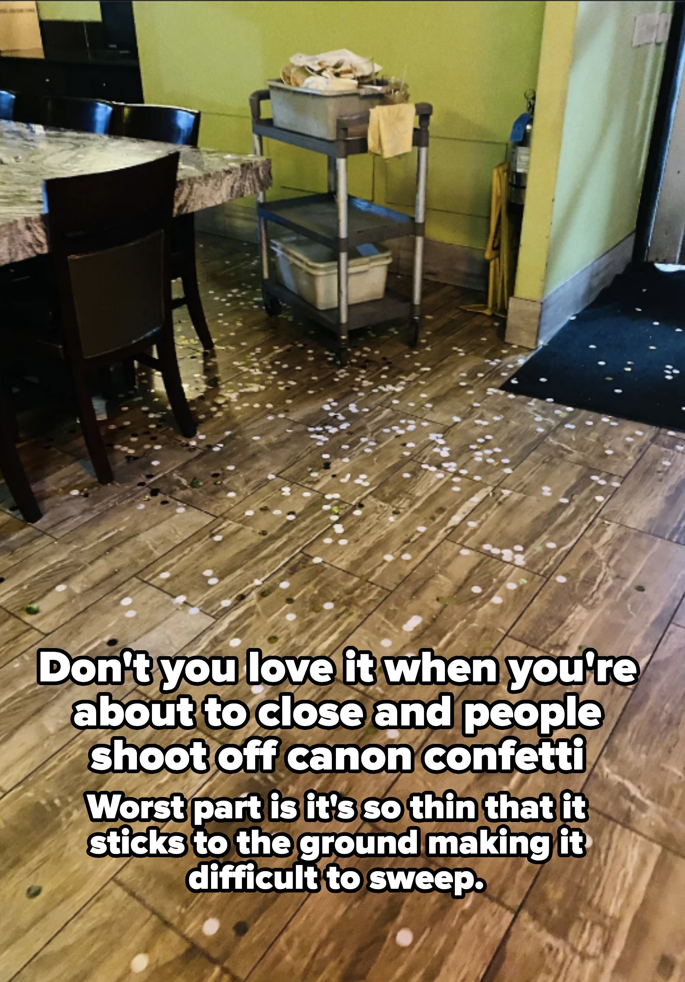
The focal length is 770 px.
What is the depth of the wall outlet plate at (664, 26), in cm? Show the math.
Opposite edges: (666, 12), (660, 43)
Actual size: about 10.8 cm
Size in the image = sqrt((666 - 660)^2 + (43 - 12)^2) = 32 px
Depth = focal length * actual size / size in the image = 770 * 10.8 / 32 = 259.9 cm
